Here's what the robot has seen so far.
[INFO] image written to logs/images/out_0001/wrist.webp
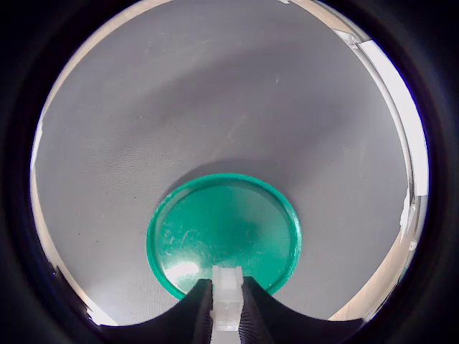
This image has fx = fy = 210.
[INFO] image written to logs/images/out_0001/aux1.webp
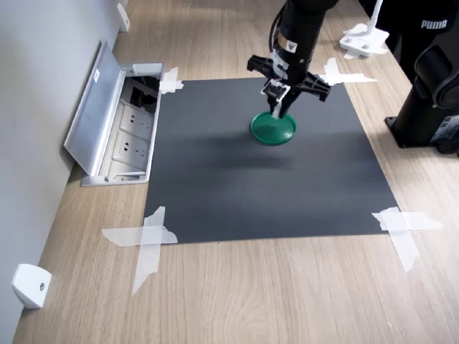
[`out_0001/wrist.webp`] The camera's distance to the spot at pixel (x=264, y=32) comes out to 10.5 centimetres.
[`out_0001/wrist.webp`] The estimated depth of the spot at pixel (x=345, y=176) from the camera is 11.6 centimetres.
